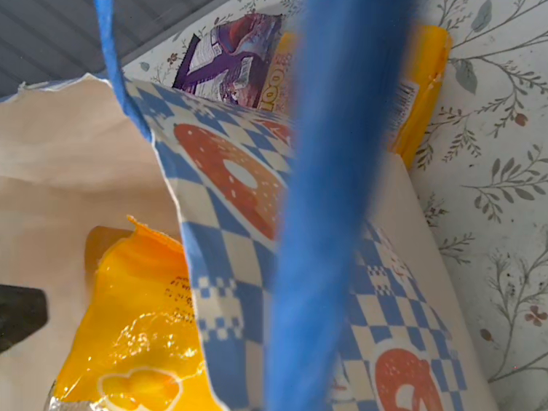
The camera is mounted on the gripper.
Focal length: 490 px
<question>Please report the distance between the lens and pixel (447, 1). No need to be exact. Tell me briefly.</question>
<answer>The range from the camera to pixel (447, 1) is 0.44 meters.</answer>
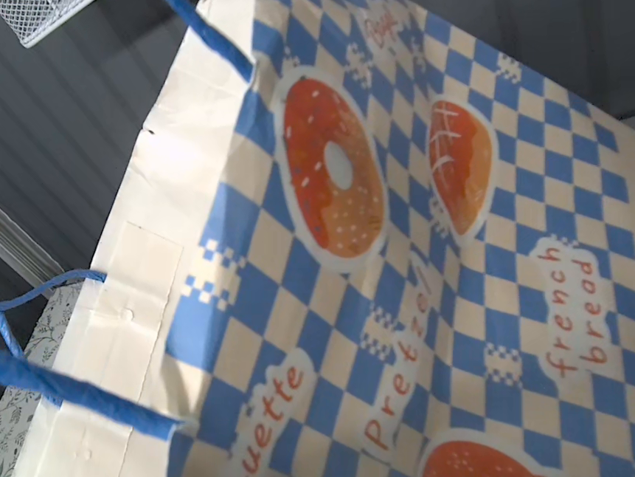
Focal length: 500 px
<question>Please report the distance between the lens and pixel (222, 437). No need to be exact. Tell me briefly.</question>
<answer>The range from the camera to pixel (222, 437) is 0.10 meters.</answer>
